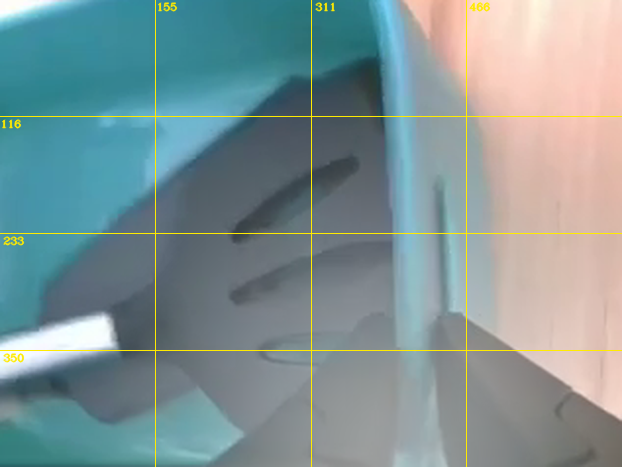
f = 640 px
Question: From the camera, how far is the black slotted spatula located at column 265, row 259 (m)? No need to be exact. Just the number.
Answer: 0.20

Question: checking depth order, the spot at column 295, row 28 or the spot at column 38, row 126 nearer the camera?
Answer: spot at column 295, row 28

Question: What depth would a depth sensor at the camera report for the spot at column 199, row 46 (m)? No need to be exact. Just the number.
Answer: 0.21

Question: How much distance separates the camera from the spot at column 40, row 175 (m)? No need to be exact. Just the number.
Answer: 0.28

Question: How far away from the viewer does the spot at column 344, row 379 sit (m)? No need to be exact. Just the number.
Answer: 0.08

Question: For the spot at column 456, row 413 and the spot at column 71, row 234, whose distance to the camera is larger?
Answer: spot at column 71, row 234

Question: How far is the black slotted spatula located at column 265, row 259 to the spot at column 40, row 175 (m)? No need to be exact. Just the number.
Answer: 0.13

